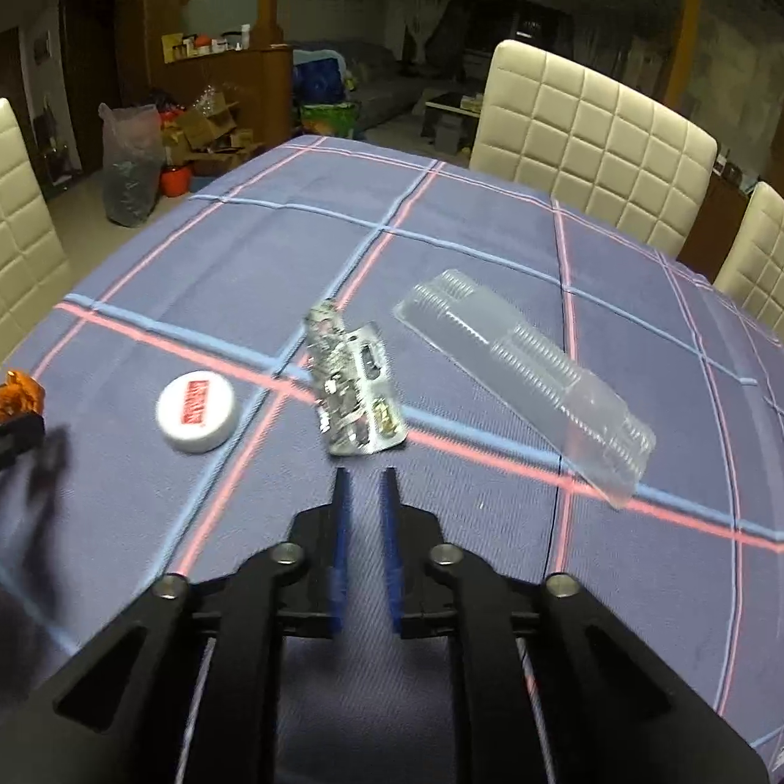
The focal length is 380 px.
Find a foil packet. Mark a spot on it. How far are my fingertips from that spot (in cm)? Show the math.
Where the fingertips would meet: pixel (367, 496), depth: about 12.9 cm
Foil packet: pixel (359, 412), depth: about 16.9 cm
Ahead = object depth - fingertip depth = 16.9 - 12.9 = 4.0 cm
Right of the fingertips: about -0.3 cm
Down from the fingertips: about -2.7 cm
Total distance = sqrt(ahead^2 + right^2 + down^2) = sqrt(4.0^2 + (-0.3)^2 + (-2.7)^2) = 4.8 cm
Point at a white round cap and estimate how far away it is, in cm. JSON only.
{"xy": [197, 412], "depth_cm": 15.8}
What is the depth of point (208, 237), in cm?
26.1
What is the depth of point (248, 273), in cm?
23.5
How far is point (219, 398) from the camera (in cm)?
16.3
